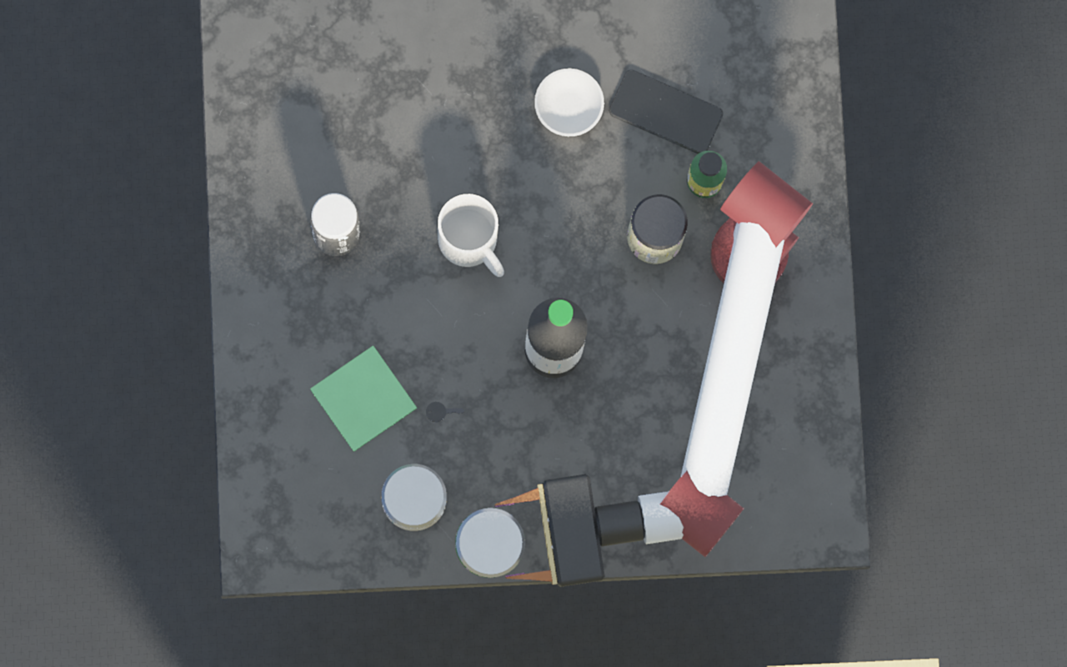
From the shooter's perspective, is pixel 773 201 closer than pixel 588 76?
Yes

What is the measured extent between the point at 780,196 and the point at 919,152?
1.451 meters

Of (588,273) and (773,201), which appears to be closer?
(773,201)

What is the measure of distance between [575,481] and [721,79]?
2.351 ft

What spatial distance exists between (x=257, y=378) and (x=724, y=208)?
0.731 meters

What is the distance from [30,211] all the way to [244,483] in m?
1.150

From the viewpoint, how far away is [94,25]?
6357 millimetres

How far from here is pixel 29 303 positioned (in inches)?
247.35

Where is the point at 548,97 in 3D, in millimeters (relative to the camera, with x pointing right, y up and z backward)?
(20, 315, -5390)

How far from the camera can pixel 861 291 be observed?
632.0cm

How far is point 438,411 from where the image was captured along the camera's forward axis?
5.322 metres

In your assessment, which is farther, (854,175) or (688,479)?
(854,175)

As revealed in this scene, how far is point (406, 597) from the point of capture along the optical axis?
6.224 metres

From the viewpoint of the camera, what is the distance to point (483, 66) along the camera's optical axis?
17.724 feet

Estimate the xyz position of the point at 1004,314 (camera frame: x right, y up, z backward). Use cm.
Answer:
(73.9, 2.9, -632.0)

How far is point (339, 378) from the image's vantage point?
209.56 inches

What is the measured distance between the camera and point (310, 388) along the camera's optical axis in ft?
17.453
